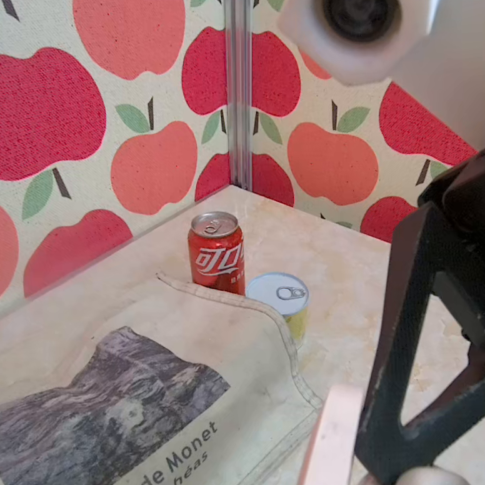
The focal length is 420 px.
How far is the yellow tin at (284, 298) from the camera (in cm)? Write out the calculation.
Real size ≈ 7.7 cm
Endpoints: (260, 275), (306, 319)
Apparent size = √((306 - 260)² + (319 - 275)²) = 64 px
Depth = focal length × real size / apparent size = 420 × 7.7 / 64 = 50.5 cm
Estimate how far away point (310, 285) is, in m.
0.605
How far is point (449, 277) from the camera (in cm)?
12.9
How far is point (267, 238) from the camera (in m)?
0.696
